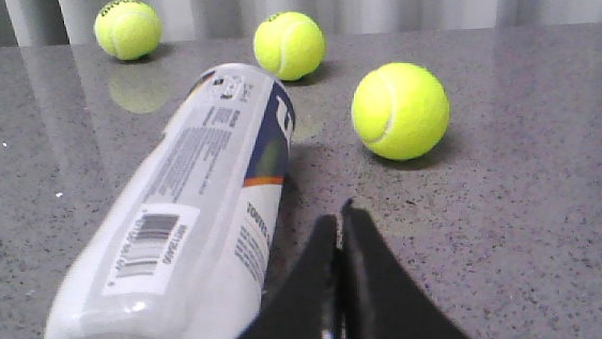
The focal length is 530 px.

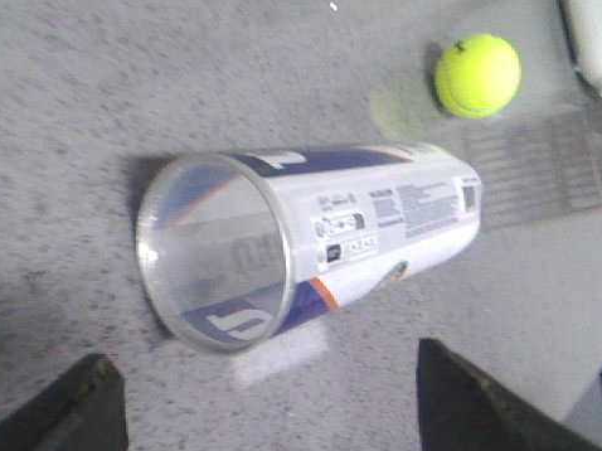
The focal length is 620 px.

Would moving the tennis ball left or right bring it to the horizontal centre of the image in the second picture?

left

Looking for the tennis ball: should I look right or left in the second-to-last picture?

right

